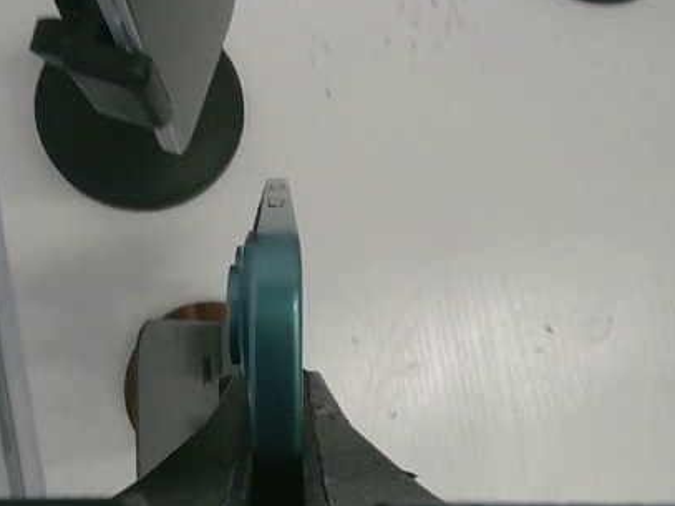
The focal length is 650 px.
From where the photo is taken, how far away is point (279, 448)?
0.10 metres

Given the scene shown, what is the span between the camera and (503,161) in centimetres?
39.2

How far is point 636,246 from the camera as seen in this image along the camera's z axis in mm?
397

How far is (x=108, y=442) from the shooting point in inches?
13.18

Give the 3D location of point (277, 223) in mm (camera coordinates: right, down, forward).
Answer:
(-10, -5, 111)

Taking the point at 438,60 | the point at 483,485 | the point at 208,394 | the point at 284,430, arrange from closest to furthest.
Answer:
1. the point at 284,430
2. the point at 208,394
3. the point at 483,485
4. the point at 438,60

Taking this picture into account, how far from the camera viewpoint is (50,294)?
0.34m

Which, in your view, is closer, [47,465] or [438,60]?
[47,465]

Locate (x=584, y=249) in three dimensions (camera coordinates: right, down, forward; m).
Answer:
(0.144, -0.001, 0.392)

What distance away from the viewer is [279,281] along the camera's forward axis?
0.10m

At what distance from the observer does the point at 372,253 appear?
1.221 feet

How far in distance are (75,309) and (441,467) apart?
8.68 inches

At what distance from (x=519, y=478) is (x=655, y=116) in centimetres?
23.1

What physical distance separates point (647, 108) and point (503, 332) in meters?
0.16

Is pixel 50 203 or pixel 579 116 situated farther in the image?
pixel 579 116

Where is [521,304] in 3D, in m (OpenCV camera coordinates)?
(0.105, 0.030, 0.381)

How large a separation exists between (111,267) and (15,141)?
88 millimetres

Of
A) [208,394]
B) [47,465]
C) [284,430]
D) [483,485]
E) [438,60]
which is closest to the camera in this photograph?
[284,430]

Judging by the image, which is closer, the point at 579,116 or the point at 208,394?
the point at 208,394

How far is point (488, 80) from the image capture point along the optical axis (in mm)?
398

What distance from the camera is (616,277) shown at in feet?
1.29

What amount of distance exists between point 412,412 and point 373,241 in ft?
0.32

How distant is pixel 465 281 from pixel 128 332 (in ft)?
0.63
